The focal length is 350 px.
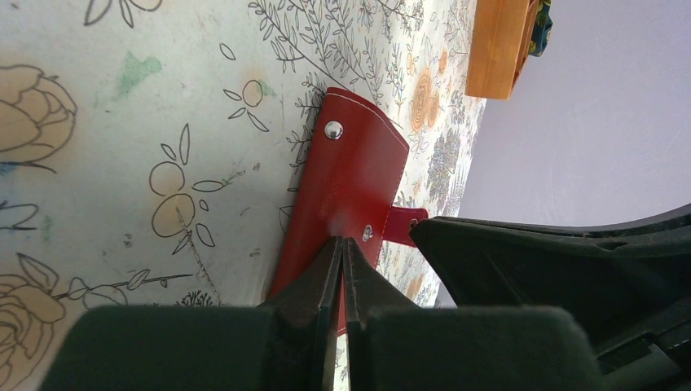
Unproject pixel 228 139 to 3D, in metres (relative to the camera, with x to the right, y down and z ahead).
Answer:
(-0.034, -0.017, 0.101)

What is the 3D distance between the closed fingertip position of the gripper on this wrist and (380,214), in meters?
0.039

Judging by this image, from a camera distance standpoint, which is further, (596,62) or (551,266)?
(596,62)

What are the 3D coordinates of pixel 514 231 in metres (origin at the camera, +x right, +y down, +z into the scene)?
(0.071, 0.014, 0.148)

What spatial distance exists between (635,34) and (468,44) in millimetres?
411

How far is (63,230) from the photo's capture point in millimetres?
68

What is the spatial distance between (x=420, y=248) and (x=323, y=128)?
0.078m

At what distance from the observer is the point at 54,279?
2.70 inches

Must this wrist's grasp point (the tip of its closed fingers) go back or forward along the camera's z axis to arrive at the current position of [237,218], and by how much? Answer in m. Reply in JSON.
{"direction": "back", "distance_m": 0.037}

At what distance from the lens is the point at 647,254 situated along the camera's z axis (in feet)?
0.371

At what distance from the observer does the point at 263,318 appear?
0.109ft

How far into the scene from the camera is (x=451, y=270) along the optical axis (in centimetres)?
16.2

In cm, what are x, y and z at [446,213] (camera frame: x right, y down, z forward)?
(13.6, 2.0, 48.3)

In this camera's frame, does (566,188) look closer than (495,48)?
No

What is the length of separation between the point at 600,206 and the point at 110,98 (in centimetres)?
67.7

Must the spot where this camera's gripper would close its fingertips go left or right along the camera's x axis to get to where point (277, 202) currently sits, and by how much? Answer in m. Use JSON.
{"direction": "left", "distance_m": 0.024}

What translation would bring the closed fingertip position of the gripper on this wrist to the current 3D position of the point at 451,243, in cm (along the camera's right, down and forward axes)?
(5.0, 0.2, 1.2)

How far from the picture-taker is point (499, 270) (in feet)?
0.488

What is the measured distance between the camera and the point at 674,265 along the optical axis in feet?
0.368

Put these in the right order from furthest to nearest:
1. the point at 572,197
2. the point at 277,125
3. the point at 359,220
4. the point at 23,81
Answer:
the point at 572,197, the point at 359,220, the point at 277,125, the point at 23,81

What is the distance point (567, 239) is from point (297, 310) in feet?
0.378

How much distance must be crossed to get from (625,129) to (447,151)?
37.7 centimetres

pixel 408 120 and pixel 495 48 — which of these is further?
pixel 495 48

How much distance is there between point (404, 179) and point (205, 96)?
19.6 centimetres

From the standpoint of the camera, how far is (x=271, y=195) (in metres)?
0.125

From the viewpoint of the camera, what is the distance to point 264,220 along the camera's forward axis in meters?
0.124

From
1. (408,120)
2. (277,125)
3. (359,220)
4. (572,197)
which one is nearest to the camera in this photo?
(277,125)
